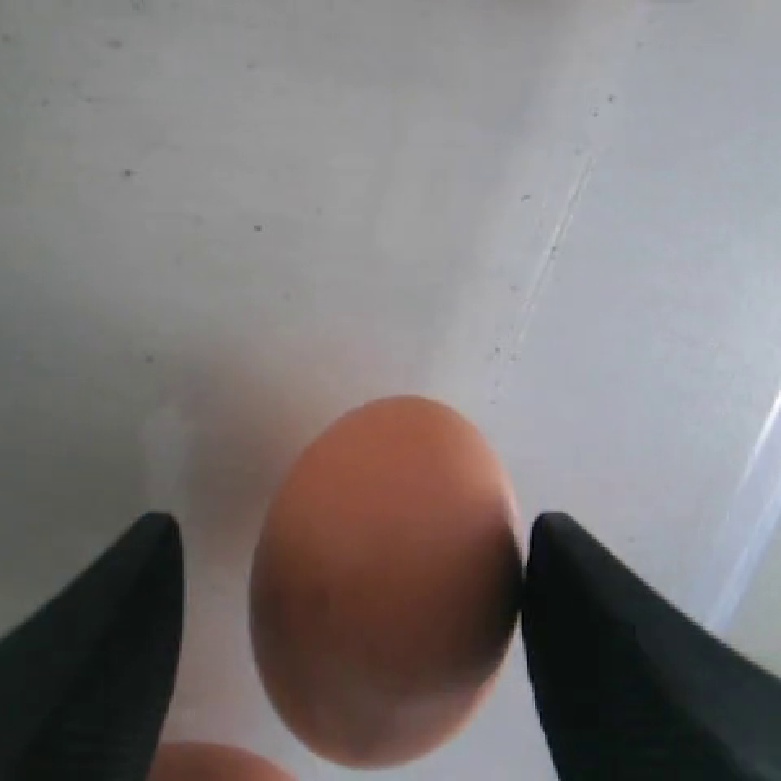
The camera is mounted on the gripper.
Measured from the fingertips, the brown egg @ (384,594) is 0.015m away.
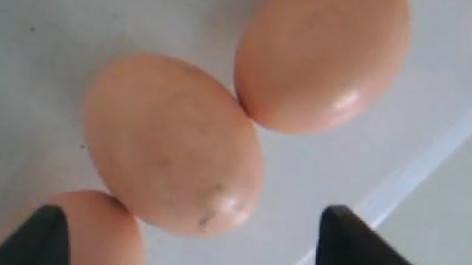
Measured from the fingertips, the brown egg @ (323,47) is 0.067m away.
